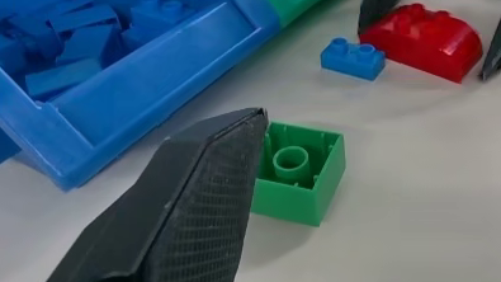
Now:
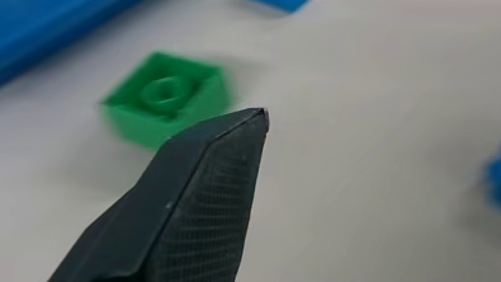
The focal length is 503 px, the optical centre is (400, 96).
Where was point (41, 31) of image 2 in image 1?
[162, 107]
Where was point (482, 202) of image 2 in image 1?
out of view
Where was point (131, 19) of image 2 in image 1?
[221, 93]
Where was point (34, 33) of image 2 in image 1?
[157, 110]
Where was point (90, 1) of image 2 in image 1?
[201, 77]
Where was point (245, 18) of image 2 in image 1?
[330, 86]
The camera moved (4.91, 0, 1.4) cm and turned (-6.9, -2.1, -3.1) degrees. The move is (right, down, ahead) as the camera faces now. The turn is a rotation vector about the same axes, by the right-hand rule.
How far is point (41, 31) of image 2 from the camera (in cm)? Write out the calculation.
In image 1: (162, 107)
Lens distortion: too large to triangulate
Estimated depth: about 18.8 cm
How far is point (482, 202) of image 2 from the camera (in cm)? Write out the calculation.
In image 1: out of view, so can't triangulate
Estimated depth: about 16.4 cm
